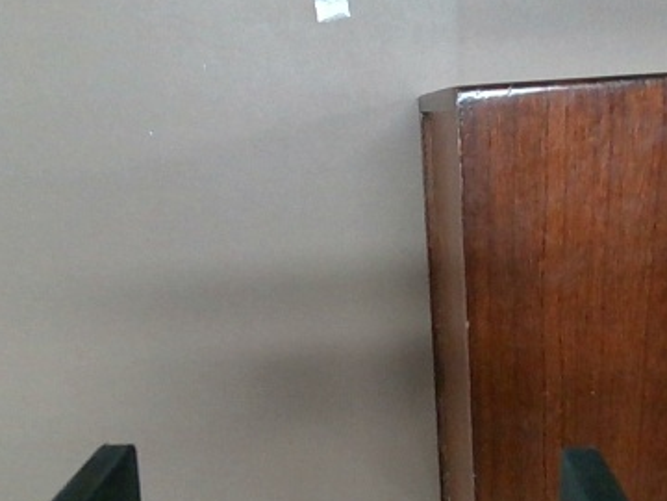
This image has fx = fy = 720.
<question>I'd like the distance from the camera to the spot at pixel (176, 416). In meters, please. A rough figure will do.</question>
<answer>0.58 meters.</answer>
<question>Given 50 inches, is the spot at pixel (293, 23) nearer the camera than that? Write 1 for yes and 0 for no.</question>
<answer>1</answer>
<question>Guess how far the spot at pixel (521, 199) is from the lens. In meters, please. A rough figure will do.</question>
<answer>0.33 meters.</answer>
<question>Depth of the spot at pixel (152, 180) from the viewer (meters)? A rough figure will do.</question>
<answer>0.55 meters.</answer>
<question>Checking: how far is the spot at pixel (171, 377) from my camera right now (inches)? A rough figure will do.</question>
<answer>23 inches.</answer>
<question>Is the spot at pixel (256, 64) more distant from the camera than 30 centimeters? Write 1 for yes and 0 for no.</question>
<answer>1</answer>
